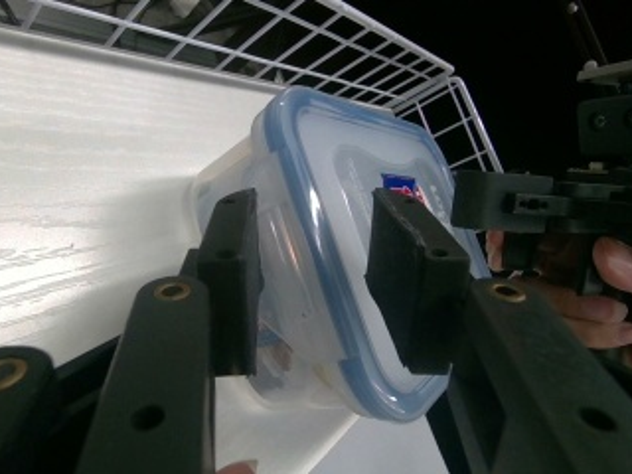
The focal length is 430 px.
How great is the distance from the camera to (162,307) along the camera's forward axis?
68 millimetres

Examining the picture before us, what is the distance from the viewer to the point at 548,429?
4.9 cm

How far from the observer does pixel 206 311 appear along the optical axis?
0.225 ft

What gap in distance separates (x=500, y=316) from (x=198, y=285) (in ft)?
0.166

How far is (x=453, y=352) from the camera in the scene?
0.087 meters

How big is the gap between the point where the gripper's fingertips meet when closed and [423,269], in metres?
0.036

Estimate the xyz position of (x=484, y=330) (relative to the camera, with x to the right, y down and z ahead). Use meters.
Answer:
(0.026, 0.015, 0.069)

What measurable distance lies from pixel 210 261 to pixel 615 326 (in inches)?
8.79

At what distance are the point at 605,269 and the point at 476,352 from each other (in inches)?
5.96

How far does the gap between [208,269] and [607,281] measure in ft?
0.626

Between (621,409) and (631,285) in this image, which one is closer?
(621,409)

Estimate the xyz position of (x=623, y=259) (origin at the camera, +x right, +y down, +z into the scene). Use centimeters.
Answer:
(12.8, 1.0, 18.8)

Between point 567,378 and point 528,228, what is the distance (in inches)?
5.47

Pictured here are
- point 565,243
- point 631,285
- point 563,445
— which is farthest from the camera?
point 565,243

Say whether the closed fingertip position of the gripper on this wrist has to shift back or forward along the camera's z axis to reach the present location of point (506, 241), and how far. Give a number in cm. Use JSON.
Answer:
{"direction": "forward", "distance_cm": 12.8}

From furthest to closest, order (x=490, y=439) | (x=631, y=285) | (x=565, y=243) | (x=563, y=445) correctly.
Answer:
(x=565, y=243), (x=631, y=285), (x=490, y=439), (x=563, y=445)

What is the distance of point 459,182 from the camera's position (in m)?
0.176

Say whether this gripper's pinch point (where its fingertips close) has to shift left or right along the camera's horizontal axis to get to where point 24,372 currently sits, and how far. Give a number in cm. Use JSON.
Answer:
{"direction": "left", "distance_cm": 4.0}

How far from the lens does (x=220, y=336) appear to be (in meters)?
0.083

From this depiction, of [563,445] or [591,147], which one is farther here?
[591,147]

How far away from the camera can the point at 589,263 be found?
0.203 meters

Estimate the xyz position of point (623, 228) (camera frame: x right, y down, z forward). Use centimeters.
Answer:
(12.1, -0.4, 17.7)

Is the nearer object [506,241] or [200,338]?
[200,338]

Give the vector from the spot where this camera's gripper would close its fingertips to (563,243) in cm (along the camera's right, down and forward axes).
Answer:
(12.8, -0.3, 12.1)

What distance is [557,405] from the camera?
2.03 inches

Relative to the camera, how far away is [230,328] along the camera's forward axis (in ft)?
0.272
